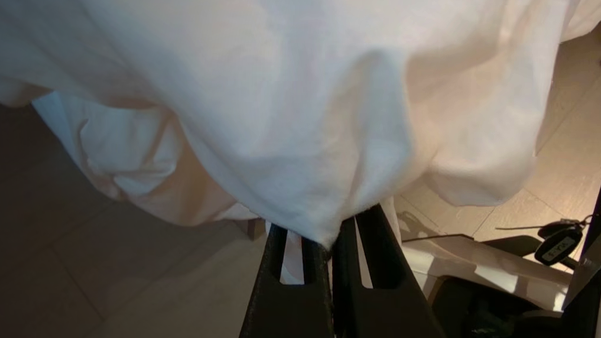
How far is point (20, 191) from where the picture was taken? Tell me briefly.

Looks like 776 mm.

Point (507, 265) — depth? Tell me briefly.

Depth: 594 mm.

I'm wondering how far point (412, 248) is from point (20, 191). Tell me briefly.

Around 776 mm, point to point.

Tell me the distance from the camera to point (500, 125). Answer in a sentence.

The depth is 120 mm.

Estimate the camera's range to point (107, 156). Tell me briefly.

318 mm.

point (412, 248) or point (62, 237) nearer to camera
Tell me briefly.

Looks like point (412, 248).

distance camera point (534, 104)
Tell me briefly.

121 mm from the camera.

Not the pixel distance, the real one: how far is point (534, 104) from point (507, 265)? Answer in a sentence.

It's about 558 mm.

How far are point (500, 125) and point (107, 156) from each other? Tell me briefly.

298 mm

